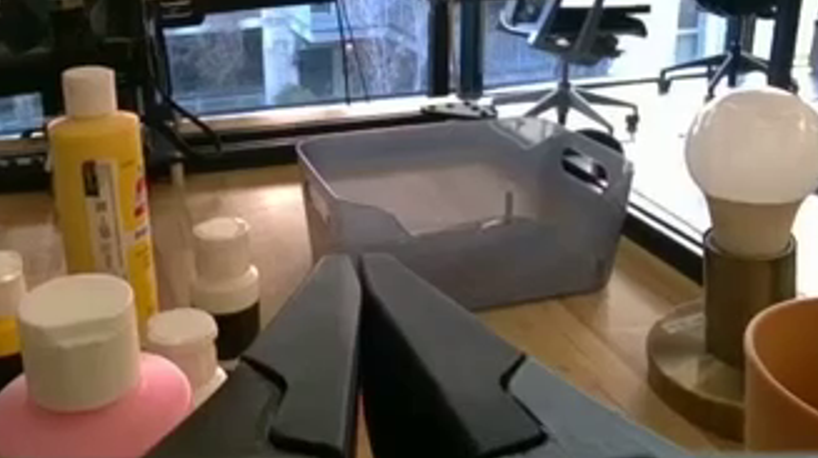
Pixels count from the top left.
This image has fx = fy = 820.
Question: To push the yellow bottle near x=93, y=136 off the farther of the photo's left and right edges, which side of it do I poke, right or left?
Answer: left

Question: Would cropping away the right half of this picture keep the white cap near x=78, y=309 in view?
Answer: yes

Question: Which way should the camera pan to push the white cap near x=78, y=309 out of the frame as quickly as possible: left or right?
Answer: right

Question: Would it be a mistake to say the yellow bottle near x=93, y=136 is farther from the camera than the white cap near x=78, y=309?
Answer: no

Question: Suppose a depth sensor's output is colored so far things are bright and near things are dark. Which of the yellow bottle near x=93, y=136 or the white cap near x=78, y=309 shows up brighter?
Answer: the yellow bottle

